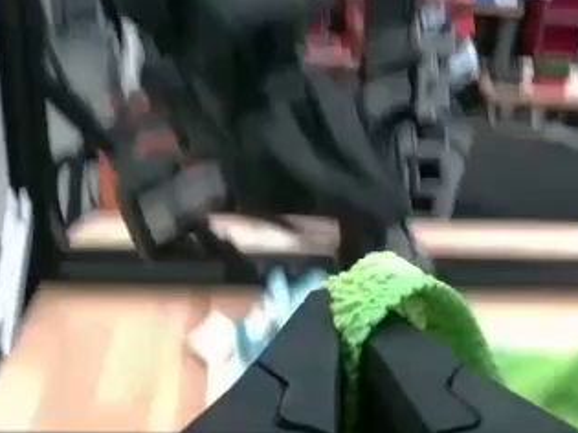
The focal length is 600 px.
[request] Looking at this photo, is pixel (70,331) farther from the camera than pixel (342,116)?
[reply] yes
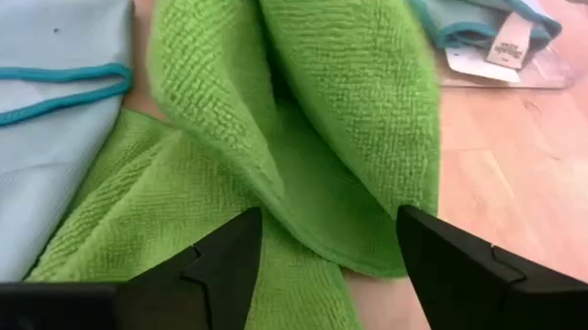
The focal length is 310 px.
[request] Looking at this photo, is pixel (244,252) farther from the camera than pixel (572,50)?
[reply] no
